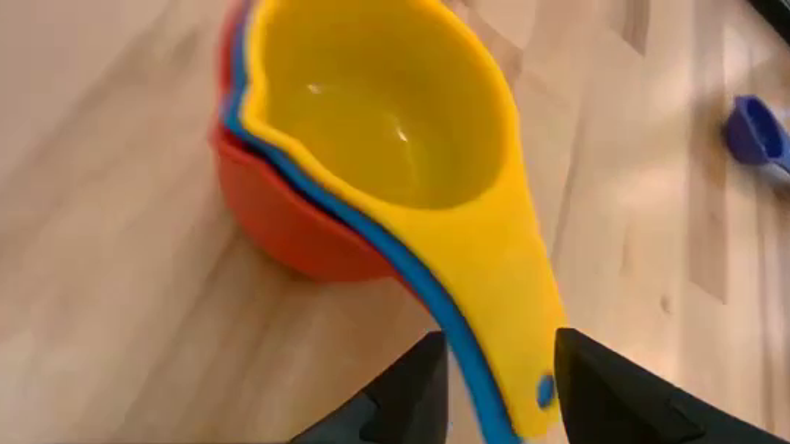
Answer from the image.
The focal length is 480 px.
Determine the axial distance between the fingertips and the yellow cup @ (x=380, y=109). The forward offset of the yellow cup @ (x=380, y=109) from the gripper's fingertips along the gripper's axis is 7.2cm.
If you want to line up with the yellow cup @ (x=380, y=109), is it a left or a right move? In this image, the yellow cup @ (x=380, y=109) sits on the gripper's left.
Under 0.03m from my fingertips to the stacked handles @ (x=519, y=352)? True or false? True.
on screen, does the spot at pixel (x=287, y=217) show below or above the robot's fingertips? In the photo, the spot at pixel (x=287, y=217) is above the robot's fingertips.
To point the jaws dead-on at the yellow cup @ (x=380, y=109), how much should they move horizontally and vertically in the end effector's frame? The alignment correction needed for the yellow cup @ (x=380, y=109) in gripper coordinates is 3.6cm left and 5.1cm up.
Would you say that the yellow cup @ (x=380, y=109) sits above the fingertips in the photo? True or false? True.
